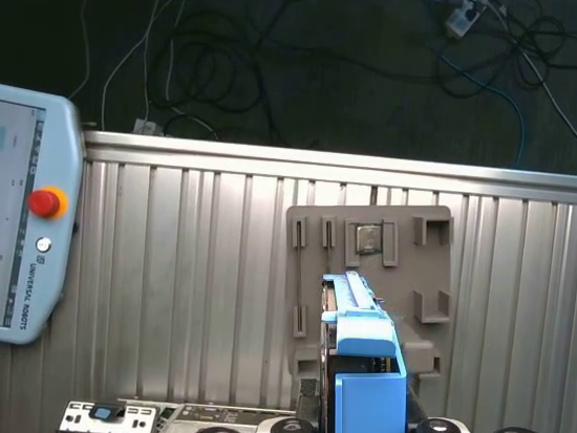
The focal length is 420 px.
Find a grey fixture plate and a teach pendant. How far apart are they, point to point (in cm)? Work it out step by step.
Grey fixture plate: pixel (371, 263), depth ≈ 52.1 cm
Teach pendant: pixel (29, 221), depth ≈ 47.5 cm
Difference across the image ≈ 40.3 cm
Depth difference = 52.1 - 47.5 = 4.6 cm
Straight-line distance = sqrt(difference across the image^2 + depth difference^2) = sqrt(40.3^2 + 4.6^2) = 40.6 cm
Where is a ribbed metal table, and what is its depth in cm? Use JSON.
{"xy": [187, 283], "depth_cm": 52.1}
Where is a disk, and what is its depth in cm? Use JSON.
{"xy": [367, 394], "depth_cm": 11.7}
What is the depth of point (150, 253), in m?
0.52
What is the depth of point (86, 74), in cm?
129.9
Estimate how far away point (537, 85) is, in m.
1.33
